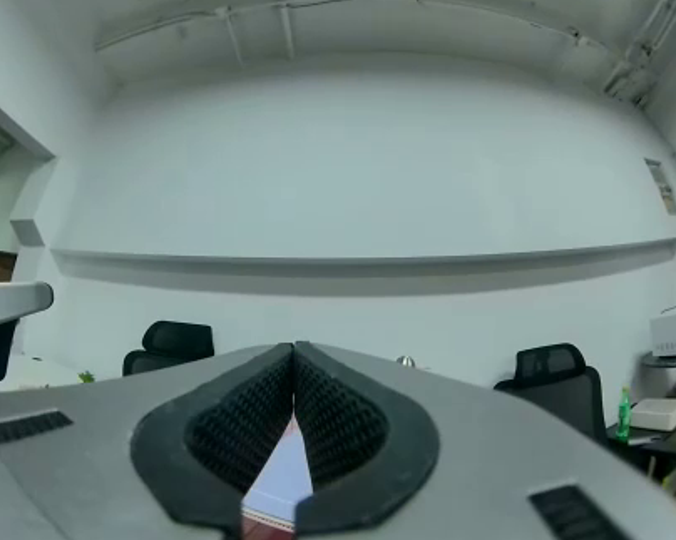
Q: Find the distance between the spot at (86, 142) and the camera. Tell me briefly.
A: 4.1 feet.
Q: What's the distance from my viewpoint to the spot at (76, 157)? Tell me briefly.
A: About 3.9 feet from the camera.
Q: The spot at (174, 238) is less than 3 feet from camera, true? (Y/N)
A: N
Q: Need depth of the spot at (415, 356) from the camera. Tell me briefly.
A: About 4.0 feet.
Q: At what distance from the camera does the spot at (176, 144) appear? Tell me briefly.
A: Somewhere near 4.2 feet.
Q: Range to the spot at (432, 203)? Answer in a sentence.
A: It's 4.1 feet away.
